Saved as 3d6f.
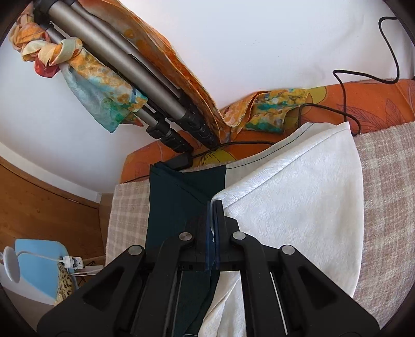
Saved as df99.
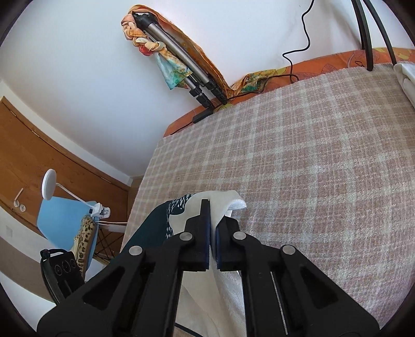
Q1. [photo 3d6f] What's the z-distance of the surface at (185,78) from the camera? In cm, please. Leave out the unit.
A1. 14.0

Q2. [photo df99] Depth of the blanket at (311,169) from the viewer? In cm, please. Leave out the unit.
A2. 16.3

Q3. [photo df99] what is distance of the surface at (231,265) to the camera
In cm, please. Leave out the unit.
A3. 6.6

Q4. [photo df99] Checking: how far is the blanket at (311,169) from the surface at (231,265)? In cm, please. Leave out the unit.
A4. 15.5

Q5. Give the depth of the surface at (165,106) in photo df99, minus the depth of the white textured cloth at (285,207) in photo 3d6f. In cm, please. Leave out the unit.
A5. 41.5

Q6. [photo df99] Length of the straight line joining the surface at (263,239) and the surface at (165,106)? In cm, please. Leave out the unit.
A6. 52.7

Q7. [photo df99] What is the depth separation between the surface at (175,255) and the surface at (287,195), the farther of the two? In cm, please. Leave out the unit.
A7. 10.7

